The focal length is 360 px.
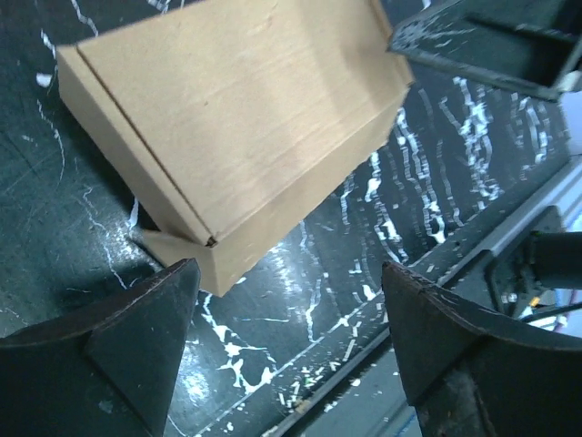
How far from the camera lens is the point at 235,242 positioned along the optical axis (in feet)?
0.550

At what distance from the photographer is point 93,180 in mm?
173

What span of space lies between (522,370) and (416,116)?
0.988ft

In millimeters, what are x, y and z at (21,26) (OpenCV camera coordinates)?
(-125, -90, 162)

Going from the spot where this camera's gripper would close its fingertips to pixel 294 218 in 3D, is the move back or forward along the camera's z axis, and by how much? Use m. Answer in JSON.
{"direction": "forward", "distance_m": 0.063}

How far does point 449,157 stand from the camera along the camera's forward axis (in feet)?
1.140

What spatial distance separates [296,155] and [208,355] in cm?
12.0

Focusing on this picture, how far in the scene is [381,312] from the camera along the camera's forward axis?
0.300 meters

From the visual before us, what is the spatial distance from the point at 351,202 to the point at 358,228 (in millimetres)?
21

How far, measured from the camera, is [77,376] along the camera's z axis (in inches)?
2.63

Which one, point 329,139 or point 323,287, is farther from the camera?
point 323,287

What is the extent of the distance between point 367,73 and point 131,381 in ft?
0.661

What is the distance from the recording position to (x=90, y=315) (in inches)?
3.27

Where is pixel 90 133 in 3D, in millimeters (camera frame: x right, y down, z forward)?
(-96, -42, 168)

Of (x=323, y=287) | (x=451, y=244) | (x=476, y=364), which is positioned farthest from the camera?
(x=451, y=244)

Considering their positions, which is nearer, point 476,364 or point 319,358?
point 476,364

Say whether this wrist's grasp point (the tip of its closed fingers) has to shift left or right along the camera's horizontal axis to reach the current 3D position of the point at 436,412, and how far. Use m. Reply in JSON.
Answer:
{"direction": "right", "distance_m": 0.040}

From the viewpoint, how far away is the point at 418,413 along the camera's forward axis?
0.343 feet

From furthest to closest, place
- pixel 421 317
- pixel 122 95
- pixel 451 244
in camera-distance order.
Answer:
pixel 451 244
pixel 122 95
pixel 421 317

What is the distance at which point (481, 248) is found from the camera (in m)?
0.385

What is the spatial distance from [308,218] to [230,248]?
0.089 metres

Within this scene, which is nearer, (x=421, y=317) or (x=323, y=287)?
(x=421, y=317)

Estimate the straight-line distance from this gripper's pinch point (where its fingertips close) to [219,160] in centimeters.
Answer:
5.6

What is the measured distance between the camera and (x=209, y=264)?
165mm

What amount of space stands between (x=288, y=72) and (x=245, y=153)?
0.169ft

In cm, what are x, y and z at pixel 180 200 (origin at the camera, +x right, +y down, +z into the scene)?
(-4.6, -0.9, 14.6)

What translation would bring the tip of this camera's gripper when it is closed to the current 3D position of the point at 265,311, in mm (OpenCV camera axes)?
(-15, 36, 71)
